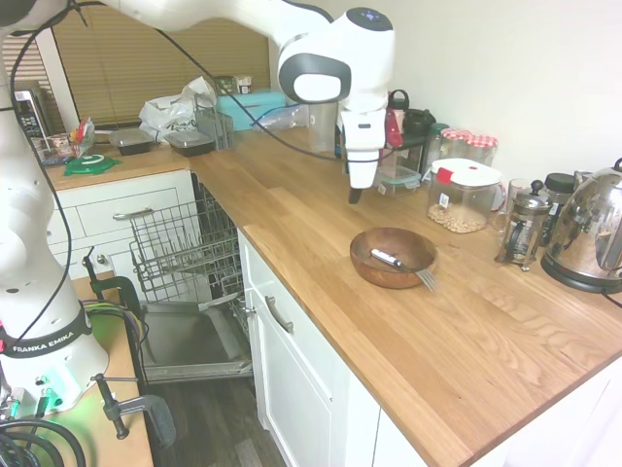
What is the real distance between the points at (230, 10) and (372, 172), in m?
0.34
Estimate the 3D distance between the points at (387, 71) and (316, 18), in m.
0.15
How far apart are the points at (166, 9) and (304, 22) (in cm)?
20.7
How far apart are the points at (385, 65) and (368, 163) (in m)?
0.15
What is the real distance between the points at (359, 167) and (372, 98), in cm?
10.9
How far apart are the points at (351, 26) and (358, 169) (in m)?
0.21
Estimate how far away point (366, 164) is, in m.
0.62
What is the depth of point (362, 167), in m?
0.63
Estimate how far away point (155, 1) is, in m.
0.47
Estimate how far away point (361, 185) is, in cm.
65.5
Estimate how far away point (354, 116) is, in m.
0.61
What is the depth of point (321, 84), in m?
0.55
